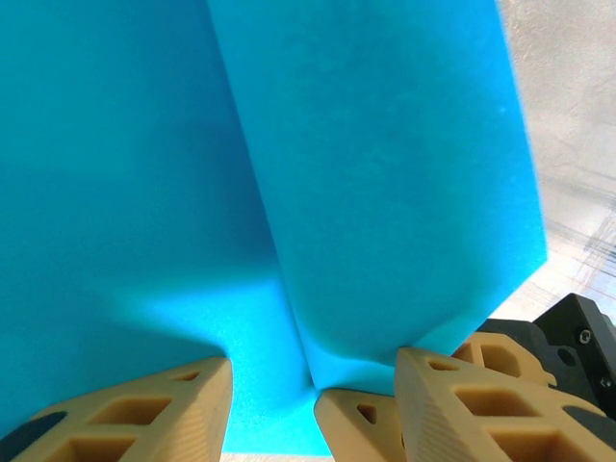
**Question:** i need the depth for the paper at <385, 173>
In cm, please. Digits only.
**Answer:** 7.8

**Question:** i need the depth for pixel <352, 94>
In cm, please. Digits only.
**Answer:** 7.0

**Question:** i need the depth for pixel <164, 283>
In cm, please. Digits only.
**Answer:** 7.3

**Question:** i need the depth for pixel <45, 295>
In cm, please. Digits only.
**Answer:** 6.0

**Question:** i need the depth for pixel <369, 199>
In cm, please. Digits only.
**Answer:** 8.0

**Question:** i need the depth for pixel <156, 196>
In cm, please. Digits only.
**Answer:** 6.5

